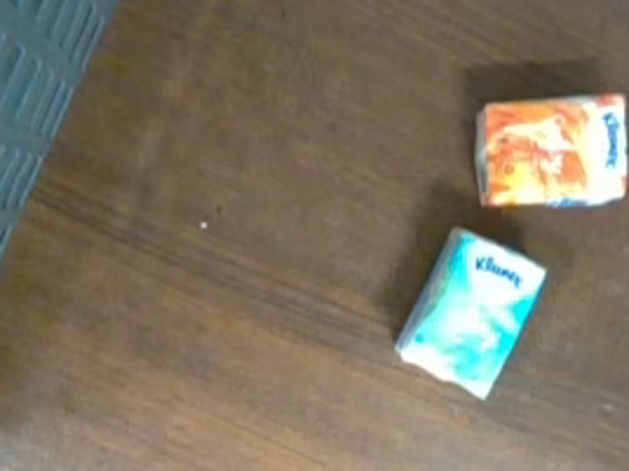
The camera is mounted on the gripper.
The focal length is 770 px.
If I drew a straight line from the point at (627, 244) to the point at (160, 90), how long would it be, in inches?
around 10.7 in
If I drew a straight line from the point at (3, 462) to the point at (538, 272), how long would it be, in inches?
around 12.1 in
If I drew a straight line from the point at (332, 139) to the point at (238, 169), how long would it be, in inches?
around 2.1 in
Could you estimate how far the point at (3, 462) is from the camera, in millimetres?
around 414 mm
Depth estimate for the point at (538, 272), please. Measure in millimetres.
around 392 mm
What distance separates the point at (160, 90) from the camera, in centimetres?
around 42.1 cm
